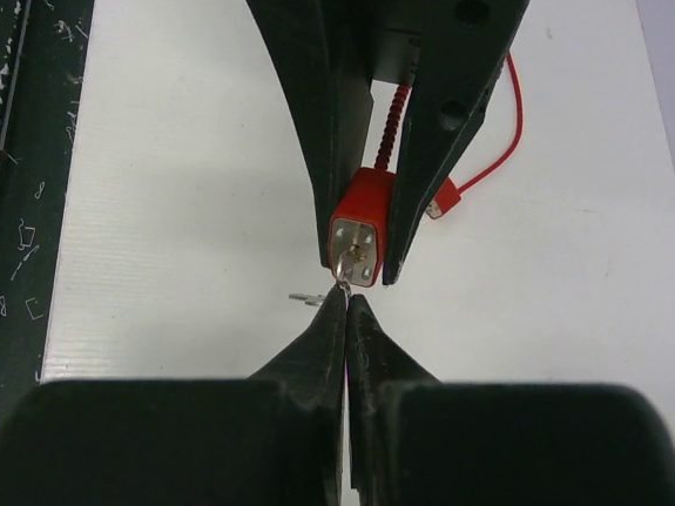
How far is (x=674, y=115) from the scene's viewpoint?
0.619 meters

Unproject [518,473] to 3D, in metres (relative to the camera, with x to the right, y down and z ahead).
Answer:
(0.012, 0.015, 0.030)

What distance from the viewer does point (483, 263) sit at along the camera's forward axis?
43.3 centimetres

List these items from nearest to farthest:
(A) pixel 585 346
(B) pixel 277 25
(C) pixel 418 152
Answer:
(B) pixel 277 25 → (C) pixel 418 152 → (A) pixel 585 346

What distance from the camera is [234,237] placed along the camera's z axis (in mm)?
343

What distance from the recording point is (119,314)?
0.301 metres

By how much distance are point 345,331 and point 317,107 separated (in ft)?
0.219

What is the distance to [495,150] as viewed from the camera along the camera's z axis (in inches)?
18.77

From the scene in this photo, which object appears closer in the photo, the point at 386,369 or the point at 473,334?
the point at 386,369

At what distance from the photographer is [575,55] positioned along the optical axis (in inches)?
22.72

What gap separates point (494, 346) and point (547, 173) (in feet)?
0.703

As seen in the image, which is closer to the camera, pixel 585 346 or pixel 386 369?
pixel 386 369

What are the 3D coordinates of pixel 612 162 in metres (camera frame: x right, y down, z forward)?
(0.340, -0.112, 0.555)

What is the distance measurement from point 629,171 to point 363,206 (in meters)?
0.551

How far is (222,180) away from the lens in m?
0.350

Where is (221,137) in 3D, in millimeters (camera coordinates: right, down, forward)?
(-90, -89, 358)

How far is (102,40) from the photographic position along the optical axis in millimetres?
338

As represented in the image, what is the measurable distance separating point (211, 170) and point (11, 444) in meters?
0.332

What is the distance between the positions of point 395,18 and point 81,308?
0.264 meters

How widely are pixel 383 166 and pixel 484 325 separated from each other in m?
0.279

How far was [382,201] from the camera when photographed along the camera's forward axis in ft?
0.525

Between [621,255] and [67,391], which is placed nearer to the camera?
[67,391]

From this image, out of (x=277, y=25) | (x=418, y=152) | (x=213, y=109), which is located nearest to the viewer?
(x=277, y=25)
